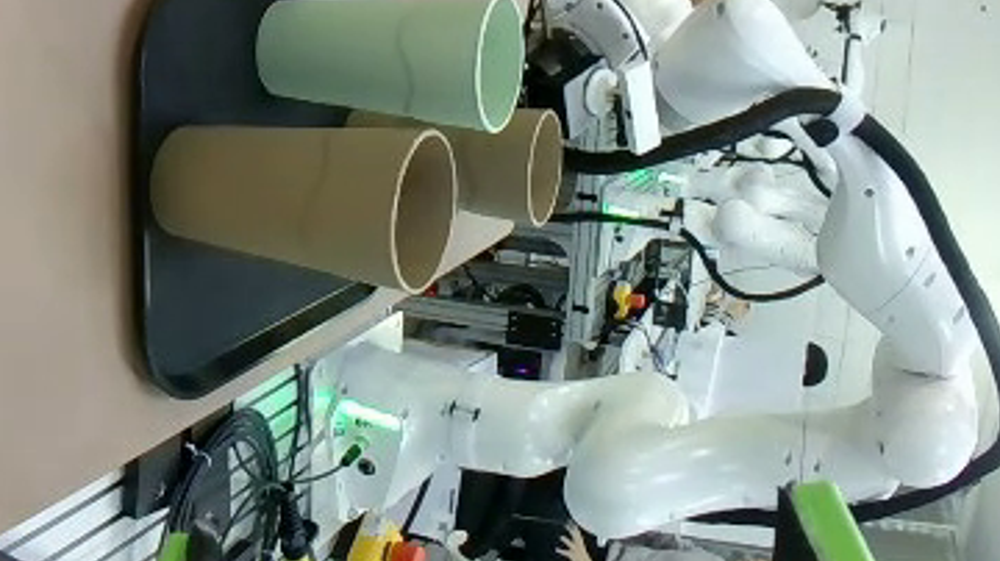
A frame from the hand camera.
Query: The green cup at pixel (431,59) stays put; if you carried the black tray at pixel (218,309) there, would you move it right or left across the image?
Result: right
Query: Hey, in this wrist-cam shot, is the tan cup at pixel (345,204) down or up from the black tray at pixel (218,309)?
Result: up
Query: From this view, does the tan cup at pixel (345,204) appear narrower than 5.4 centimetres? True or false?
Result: false
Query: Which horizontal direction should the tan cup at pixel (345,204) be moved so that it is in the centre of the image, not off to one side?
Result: right
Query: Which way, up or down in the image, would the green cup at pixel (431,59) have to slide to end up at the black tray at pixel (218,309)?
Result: down
